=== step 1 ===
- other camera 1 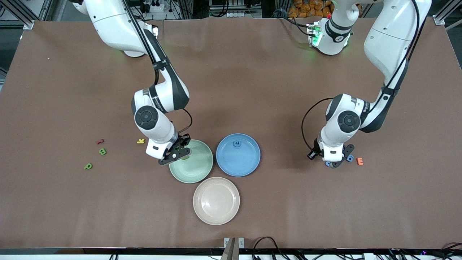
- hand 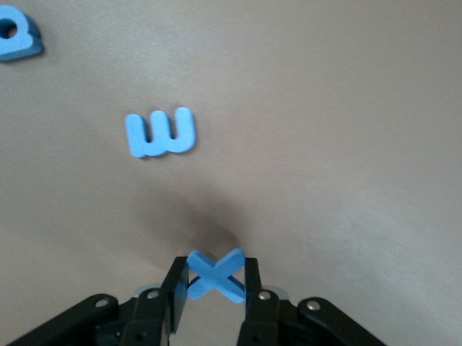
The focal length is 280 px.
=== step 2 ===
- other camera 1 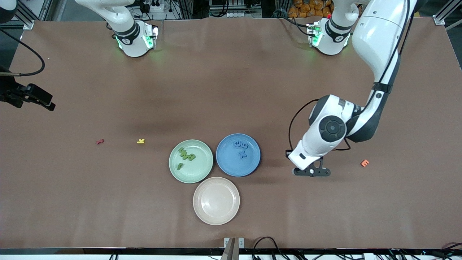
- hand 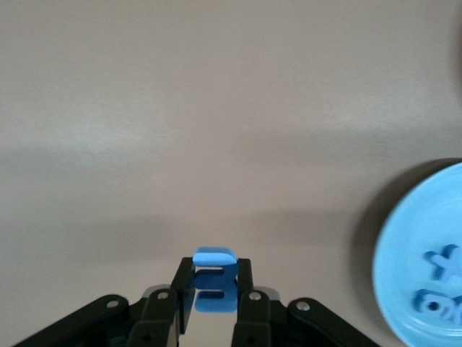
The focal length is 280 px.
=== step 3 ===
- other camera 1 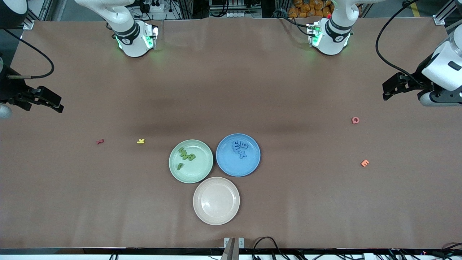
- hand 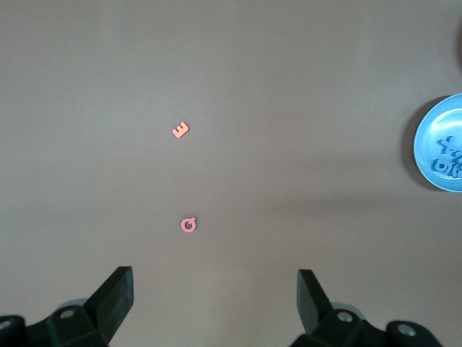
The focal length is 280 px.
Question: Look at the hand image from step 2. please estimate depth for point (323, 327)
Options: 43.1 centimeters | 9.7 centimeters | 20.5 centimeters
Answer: 9.7 centimeters

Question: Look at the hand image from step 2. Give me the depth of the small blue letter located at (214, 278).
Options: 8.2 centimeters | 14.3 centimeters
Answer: 14.3 centimeters

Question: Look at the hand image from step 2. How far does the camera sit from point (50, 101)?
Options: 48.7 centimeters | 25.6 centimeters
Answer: 25.6 centimeters

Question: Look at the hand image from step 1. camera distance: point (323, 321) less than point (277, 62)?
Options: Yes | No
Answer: Yes

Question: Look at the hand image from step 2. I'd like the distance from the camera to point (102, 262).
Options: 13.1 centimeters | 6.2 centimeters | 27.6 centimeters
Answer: 27.6 centimeters

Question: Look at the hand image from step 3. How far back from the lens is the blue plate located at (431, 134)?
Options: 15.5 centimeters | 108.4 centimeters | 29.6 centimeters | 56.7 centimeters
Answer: 56.7 centimeters

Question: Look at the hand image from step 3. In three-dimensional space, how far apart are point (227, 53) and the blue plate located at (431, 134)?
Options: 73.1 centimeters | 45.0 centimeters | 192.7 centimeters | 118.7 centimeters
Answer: 45.0 centimeters

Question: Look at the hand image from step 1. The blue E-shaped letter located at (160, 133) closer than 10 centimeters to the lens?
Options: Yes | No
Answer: No

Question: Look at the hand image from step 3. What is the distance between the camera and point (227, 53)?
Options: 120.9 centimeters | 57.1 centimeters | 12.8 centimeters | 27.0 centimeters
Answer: 57.1 centimeters

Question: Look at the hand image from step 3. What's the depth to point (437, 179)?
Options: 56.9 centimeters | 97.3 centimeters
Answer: 56.9 centimeters

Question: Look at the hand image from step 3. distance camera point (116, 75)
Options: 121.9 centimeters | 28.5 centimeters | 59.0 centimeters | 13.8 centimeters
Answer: 59.0 centimeters

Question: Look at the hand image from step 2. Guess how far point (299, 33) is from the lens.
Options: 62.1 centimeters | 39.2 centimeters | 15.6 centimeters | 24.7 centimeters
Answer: 24.7 centimeters

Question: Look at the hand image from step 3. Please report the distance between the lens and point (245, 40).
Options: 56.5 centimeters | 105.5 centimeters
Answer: 56.5 centimeters

